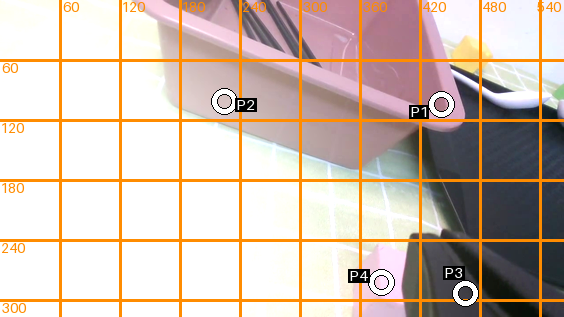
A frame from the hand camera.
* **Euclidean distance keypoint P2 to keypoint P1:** 5.9 inches.
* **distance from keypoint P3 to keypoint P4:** 5.4 inches.
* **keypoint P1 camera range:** 10.9 inches.
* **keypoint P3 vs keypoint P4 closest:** Keypoint P3.
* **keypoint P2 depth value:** 11.1 inches.
